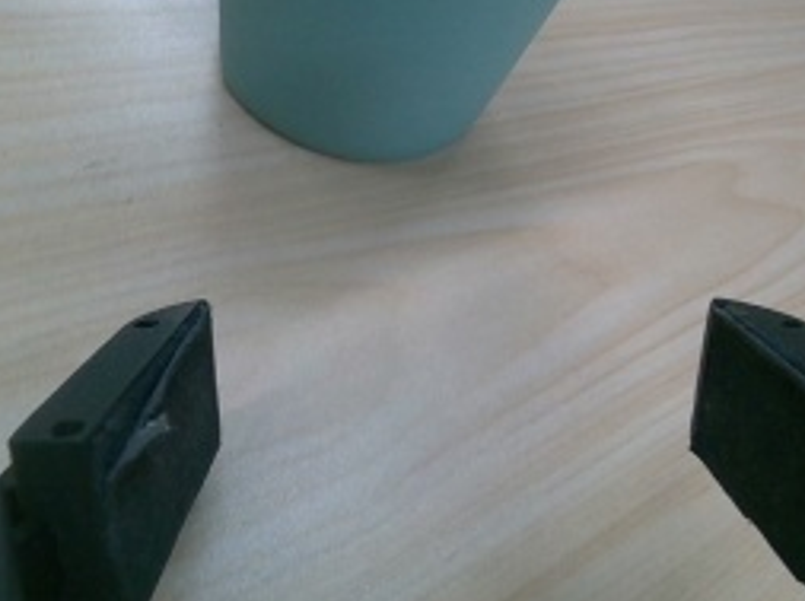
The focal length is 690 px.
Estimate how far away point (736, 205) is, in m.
0.196
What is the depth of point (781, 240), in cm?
19.4
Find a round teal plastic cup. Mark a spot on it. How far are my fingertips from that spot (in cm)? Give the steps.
Where the fingertips would meet: pixel (447, 345), depth ≈ 11.4 cm
Round teal plastic cup: pixel (386, 11), depth ≈ 12.4 cm
Forward = object depth - fingertip depth = 12.4 - 11.4 = 1.0 cm
Right of the fingertips ≈ -1.0 cm
Down from the fingertips ≈ -5.9 cm
Distance = √(forward² + right² + down²) = √(1.0² + (-1.0)² + (-5.9)²) = 6.1 cm
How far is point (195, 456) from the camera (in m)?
0.089
